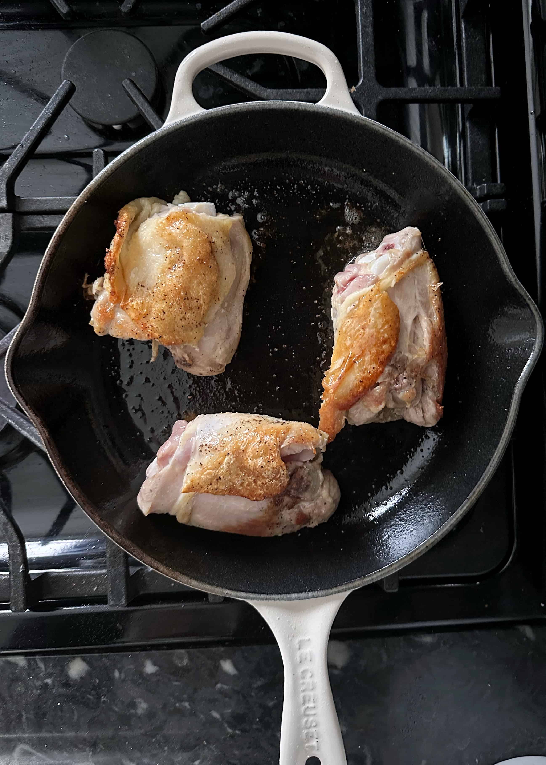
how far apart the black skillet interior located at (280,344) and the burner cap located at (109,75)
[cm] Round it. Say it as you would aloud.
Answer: eighteen centimetres
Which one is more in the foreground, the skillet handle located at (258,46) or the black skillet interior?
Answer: the skillet handle
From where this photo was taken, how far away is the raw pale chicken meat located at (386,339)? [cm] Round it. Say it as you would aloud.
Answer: thirty-seven centimetres
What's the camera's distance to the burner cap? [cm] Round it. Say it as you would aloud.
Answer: thirty-nine centimetres
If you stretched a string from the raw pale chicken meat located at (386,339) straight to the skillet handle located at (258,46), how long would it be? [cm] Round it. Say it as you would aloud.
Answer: sixteen centimetres
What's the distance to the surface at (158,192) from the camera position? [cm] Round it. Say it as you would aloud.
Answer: forty centimetres
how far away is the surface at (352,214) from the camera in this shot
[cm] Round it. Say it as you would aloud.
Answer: forty centimetres
